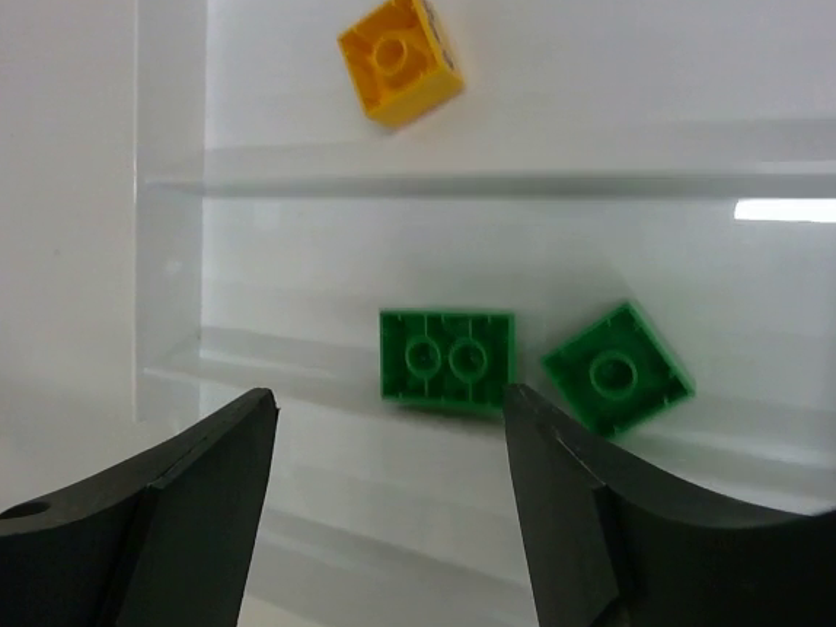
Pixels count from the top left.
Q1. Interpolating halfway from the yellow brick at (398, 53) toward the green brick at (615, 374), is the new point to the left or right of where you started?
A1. Right

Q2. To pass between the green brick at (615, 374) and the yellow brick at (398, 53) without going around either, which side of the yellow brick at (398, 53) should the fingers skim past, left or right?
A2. Right

